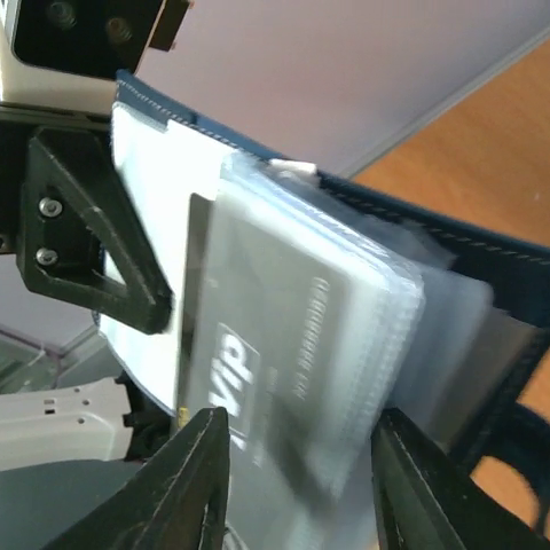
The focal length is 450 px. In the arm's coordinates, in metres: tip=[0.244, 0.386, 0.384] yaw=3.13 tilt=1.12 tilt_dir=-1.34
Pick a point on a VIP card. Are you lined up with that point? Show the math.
VIP card: pixel (241, 378)
Where the gripper would land, going straight down: (299, 431)
Gap right in the image ~ -0.015 m
Gap up in the image ~ 0.014 m
Image right, in the arm's axes = (cos(yaw), sin(yaw)) = (cos(3.13), sin(3.13)) = (-1.000, 0.012)
Image up, in the arm's axes = (-sin(yaw), cos(yaw)) = (-0.012, -1.000)
Move = gap right * image right + gap up * image up = -0.015 * (-1.000, 0.012) + 0.014 * (-0.012, -1.000) = (0.015, -0.014) m
Goal = tip + move = (0.244, 0.386) + (0.015, -0.014) = (0.259, 0.372) m
Distance to move = sqrt(0.015**2 + (-0.014)**2) = 0.021 m
Lined up (within 0.02 m)? 0.021 >= 0.02, so no
